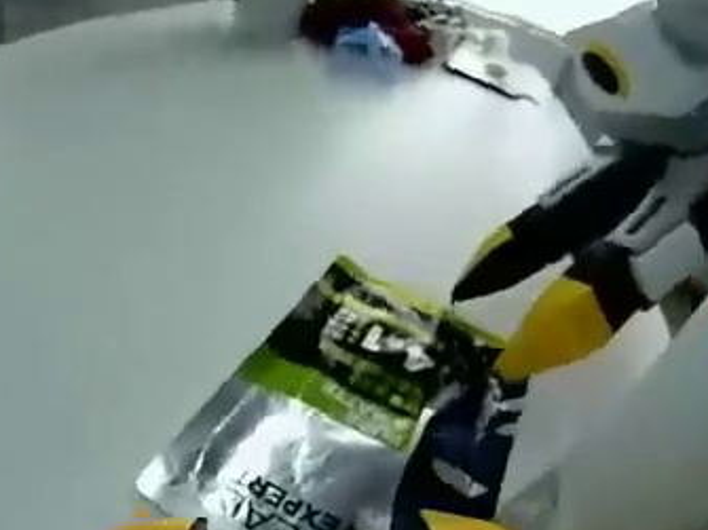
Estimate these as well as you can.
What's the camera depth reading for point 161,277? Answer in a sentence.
Relative to the camera, point 161,277 sits at a depth of 0.208 metres.
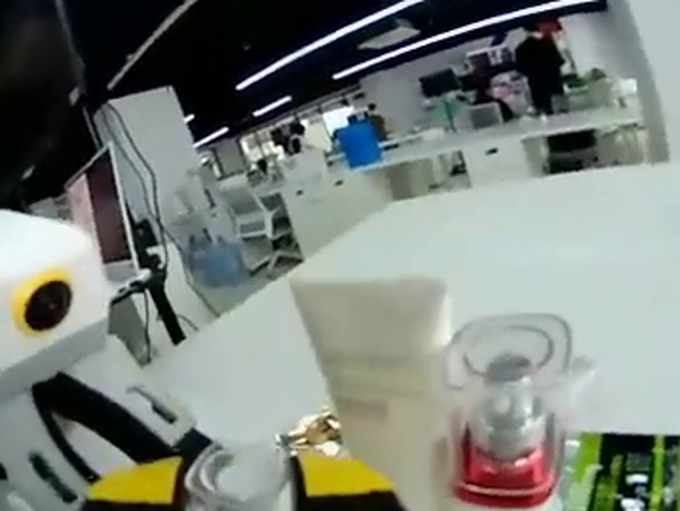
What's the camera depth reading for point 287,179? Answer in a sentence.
Relative to the camera, point 287,179 sits at a depth of 3.184 metres.
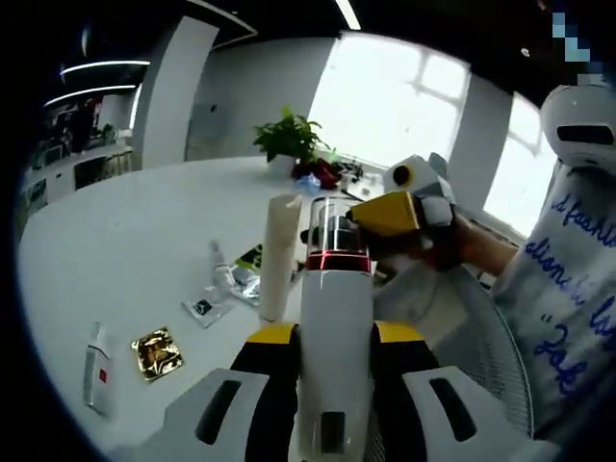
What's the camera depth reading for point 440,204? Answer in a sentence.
Relative to the camera, point 440,204 sits at a depth of 0.142 metres.
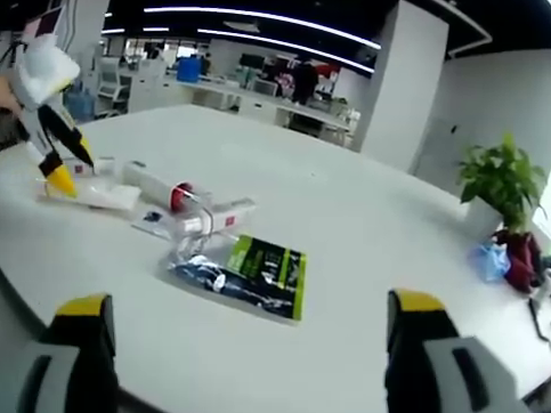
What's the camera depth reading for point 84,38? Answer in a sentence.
Relative to the camera, point 84,38 sits at a depth of 2.367 metres.
